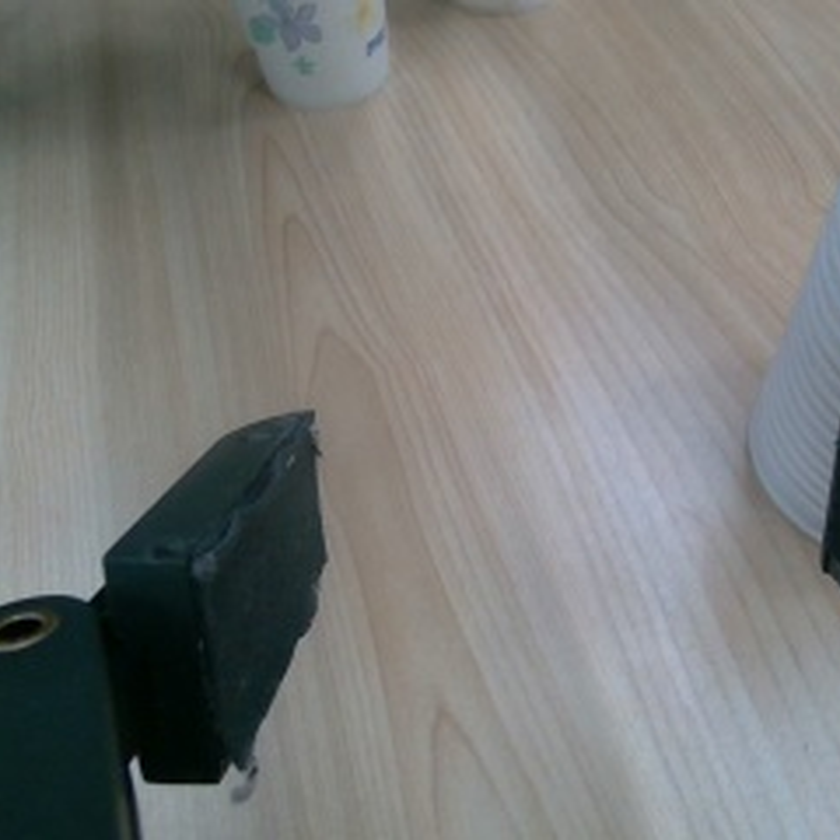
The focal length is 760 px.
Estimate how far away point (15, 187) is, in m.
0.30
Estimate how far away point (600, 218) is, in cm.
27.2
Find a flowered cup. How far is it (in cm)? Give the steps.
Location: (316, 40)
Edge pixels: (257, 54), (386, 54)
Size in pixels = 386 - 257 = 129 px
Real size ≈ 5.1 cm
Distance from the camera = focal length * real size / size in pixels = 760 * 5.1 / 129 = 30.0 cm
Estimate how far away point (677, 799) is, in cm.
16.9
